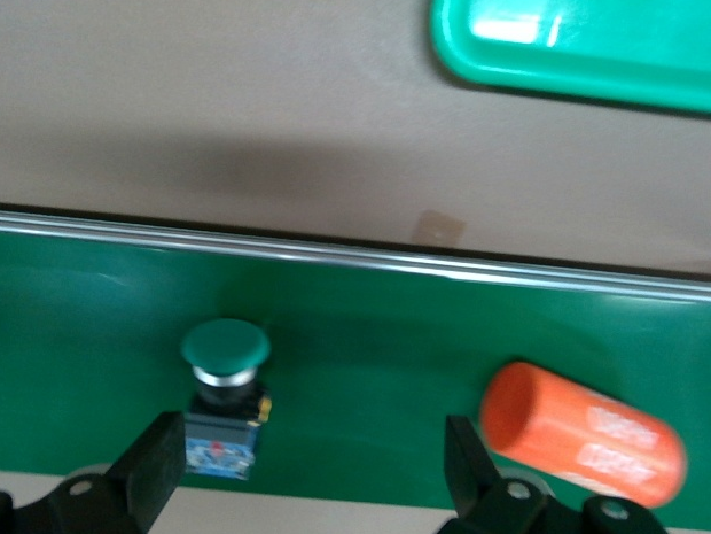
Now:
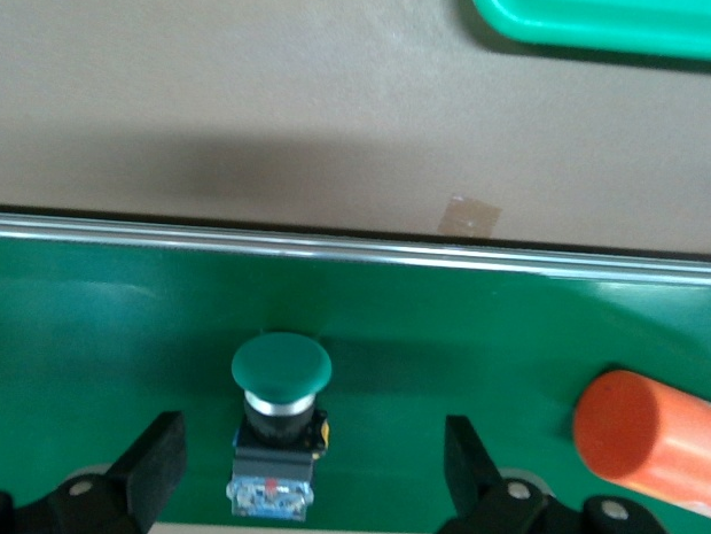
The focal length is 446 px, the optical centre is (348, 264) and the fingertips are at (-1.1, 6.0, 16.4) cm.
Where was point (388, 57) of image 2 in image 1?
[367, 90]
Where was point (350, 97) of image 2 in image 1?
[334, 122]
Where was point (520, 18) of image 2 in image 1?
[474, 64]
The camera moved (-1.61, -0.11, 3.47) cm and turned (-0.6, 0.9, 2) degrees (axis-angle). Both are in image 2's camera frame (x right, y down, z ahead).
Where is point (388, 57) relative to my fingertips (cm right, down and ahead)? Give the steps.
Same point in image 1: (367, 90)
Lens distortion: small
Without the rotation = (367, 90) rotated by (0.6, -0.9, -2) degrees = (354, 84)
Shift in x = 354 − 388 = -34 px
Pixels from centre = 354 − 348 = 6 px
Depth = (focal length × move right − pixels from centre × move ahead) ÷ shift = (446 × (-1.61) − 6 × 3.47) ÷ (-34) = (-718.06 − 20.82) ÷ (-34) = -738.88 ÷ (-34) = 21.7 cm
Right of the camera = (x − centre x) × depth ÷ focal length = (388 − 348) × 21.7 ÷ 446 = 1.9 cm
Down from the camera = (y − centre y) × depth ÷ focal length = (57 − 264) × 21.7 ÷ 446 = -10.1 cm
Offset = (right, down, depth) − fingertips = (1.9, -10.1, 21.7) − (-1.1, 6.0, 16.4) = (3.0, -16.1, 5.3) cm
Between the fingers? no
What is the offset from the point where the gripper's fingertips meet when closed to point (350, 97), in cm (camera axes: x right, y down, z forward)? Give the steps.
Same point in image 1: (334, 122)
Lens distortion: small
Without the rotation = (334, 122) rotated by (0.6, -0.9, -2) degrees = (322, 117)
Shift in x = 322 − 350 = -28 px
Pixels from centre = 322 − 348 = -26 px
Depth = (focal length × move right − pixels from centre × move ahead) ÷ shift = (446 × (-1.61) − (-26) × 3.47) ÷ (-28) = (-718.06 − (-90.22)) ÷ (-28) = -627.84 ÷ (-28) = 22.4 cm
Right of the camera = (x − centre x) × depth ÷ focal length = (350 − 348) × 22.4 ÷ 446 = 0.1 cm
Down from the camera = (y − centre y) × depth ÷ focal length = (97 − 264) × 22.4 ÷ 446 = -8.4 cm
Offset = (right, down, depth) − fingertips = (0.1, -8.4, 22.4) − (-1.1, 6.0, 16.4) = (1.2, -14.4, 6.0) cm
Between the fingers? no
